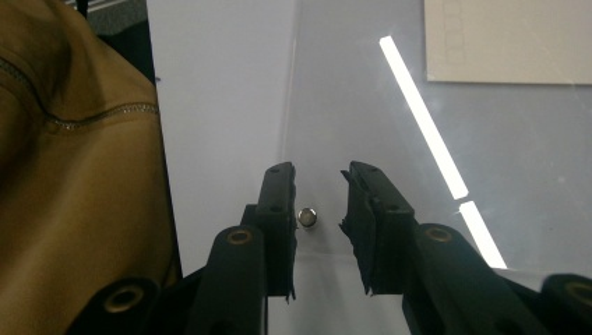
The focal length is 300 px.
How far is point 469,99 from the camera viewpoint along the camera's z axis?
0.146 metres

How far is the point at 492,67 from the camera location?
15.0 centimetres

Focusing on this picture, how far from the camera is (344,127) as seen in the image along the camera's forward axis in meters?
0.148

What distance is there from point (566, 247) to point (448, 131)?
66 millimetres

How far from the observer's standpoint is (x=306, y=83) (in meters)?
0.158

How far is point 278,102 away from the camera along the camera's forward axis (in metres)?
0.156

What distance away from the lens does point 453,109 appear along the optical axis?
0.145 m

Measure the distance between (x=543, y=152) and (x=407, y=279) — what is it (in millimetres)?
110

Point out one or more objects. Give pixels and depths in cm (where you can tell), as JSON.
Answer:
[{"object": "metal stud", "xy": [307, 217], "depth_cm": 13.7}, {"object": "tan sleeve", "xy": [77, 182]}]

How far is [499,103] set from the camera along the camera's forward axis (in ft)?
0.472

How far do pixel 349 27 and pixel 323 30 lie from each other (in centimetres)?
1.5

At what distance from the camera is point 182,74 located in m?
0.167

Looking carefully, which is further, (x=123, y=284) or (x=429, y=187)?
(x=429, y=187)

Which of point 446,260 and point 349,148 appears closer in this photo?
point 446,260

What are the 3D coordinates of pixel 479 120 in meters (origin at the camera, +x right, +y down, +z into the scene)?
(0.088, -0.023, 0.142)

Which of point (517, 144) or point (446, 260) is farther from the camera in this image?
point (517, 144)

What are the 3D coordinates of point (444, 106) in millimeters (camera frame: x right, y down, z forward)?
(73, -30, 146)

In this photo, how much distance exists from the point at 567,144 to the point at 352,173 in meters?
0.111
